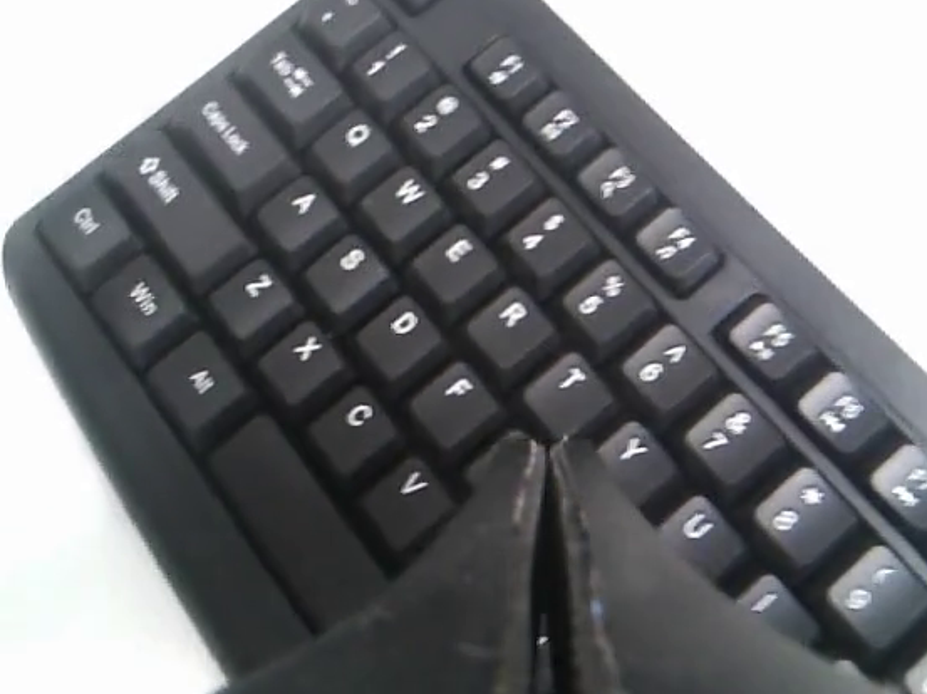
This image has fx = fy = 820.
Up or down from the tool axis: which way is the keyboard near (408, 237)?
up
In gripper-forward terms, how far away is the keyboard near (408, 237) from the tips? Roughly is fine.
7 centimeters
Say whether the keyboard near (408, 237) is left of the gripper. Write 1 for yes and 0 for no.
1
